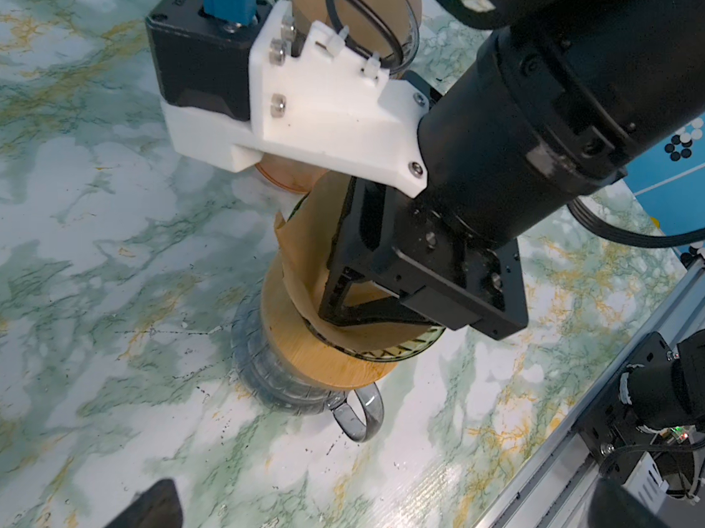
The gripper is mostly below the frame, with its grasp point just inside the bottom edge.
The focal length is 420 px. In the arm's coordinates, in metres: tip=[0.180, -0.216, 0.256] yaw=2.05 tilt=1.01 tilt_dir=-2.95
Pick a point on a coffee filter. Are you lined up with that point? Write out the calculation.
Coffee filter: at (306, 244)
Going straight down, the gripper lands at: (232, 496)
Gap right in the picture ≈ -0.005 m, after correcting for the viewing angle (in raw pixels, the point is right of the landing spot)
Gap up in the picture ≈ 0.097 m
Picture right, in the arm's axes = (cos(yaw), sin(yaw)) = (cos(2.05), sin(2.05)) = (-0.461, 0.887)
Picture up, in the arm's axes = (-sin(yaw), cos(yaw)) = (-0.887, -0.461)
Move = gap right · picture right + gap up · picture up = -0.005 · (-0.461, 0.887) + 0.097 · (-0.887, -0.461) = (-0.084, -0.049) m
New position = tip + move = (0.180, -0.216) + (-0.084, -0.049) = (0.096, -0.265) m
Length of the move = √((-0.084)² + (-0.049)²) = 0.097 m
Lined up (within 0.02 m)? 0.097 ≥ 0.02, so no
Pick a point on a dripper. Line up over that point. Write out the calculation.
Dripper: at (393, 350)
Going straight down, the gripper lands at: (232, 496)
Gap right in the picture ≈ 0.046 m
Gap up in the picture ≈ 0.060 m
Picture right, in the arm's axes = (cos(yaw), sin(yaw)) = (cos(2.05), sin(2.05)) = (-0.461, 0.887)
Picture up, in the arm's axes = (-sin(yaw), cos(yaw)) = (-0.887, -0.461)
Move = gap right · picture right + gap up · picture up = 0.046 · (-0.461, 0.887) + 0.060 · (-0.887, -0.461) = (-0.074, 0.013) m
New position = tip + move = (0.180, -0.216) + (-0.074, 0.013) = (0.106, -0.203) m
Length of the move = √((-0.074)² + 0.013²) = 0.075 m
Lined up already (within 0.02 m)? 0.075 ≥ 0.02, so no
